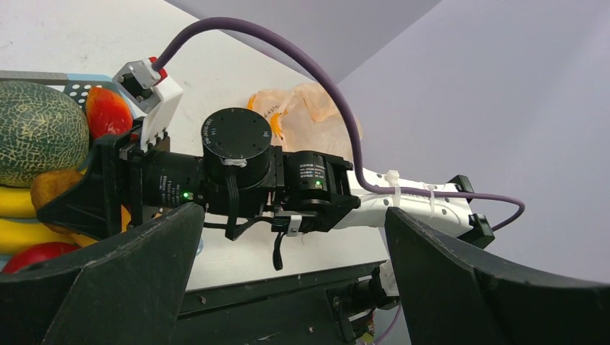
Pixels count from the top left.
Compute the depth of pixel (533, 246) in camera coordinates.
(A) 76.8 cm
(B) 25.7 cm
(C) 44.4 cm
A
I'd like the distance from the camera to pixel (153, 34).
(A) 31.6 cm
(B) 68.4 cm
B
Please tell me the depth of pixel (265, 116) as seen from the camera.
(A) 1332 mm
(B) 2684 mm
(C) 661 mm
C
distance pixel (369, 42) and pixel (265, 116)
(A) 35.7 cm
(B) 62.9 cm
B
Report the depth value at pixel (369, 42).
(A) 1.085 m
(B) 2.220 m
A
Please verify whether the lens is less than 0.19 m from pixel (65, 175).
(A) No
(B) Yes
A
